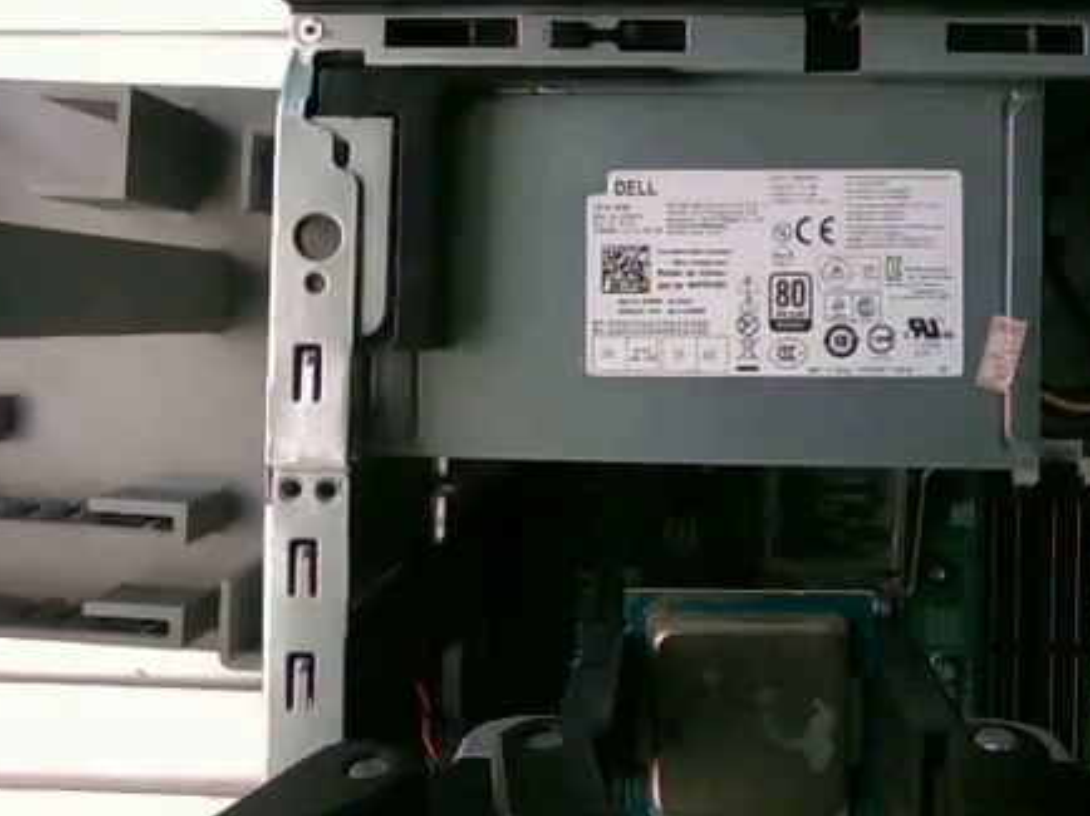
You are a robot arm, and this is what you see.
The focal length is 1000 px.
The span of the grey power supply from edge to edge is 7.8 cm.
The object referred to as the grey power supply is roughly 12.0 cm long.
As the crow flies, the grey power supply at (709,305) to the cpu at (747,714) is 8.4 cm.
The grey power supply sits 20.6 cm from the camera.
